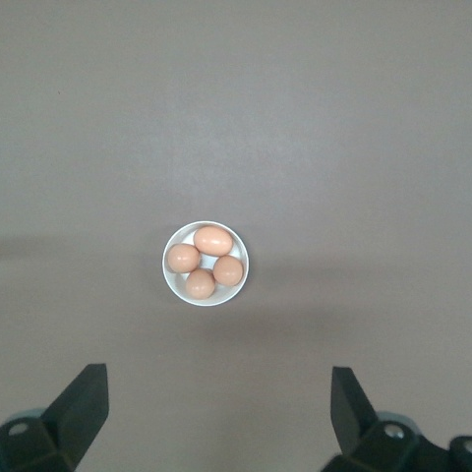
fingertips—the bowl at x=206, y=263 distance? 40.4cm
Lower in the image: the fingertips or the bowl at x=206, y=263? the fingertips
